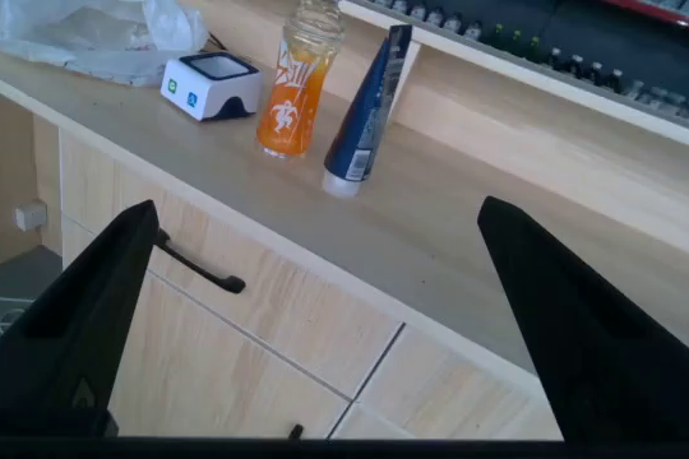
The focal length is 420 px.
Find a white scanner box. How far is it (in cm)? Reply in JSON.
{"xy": [211, 83], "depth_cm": 54.2}
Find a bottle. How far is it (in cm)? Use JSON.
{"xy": [313, 27], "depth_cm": 43.8}
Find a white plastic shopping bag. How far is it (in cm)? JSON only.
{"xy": [111, 38], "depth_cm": 74.7}
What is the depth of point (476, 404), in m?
0.409
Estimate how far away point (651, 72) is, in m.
1.549
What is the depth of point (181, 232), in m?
0.466
